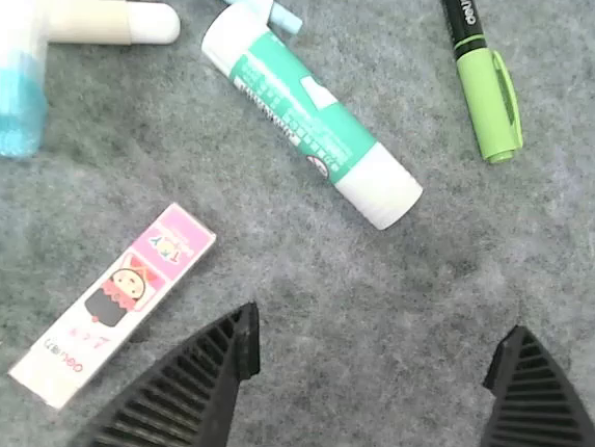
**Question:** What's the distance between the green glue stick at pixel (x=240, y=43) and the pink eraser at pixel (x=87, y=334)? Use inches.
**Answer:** Looks like 3.6 in.

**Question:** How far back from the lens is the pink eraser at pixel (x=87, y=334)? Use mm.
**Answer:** That's 119 mm.

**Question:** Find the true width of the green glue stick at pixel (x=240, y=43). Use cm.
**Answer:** Around 1.9 cm across.

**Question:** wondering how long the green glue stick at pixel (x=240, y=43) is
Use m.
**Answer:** close to 0.081 m

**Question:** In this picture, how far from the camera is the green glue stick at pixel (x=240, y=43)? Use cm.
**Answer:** Its depth is about 13.8 cm.

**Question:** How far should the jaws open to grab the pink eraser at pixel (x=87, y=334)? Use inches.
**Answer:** I'd say 0.6 in.

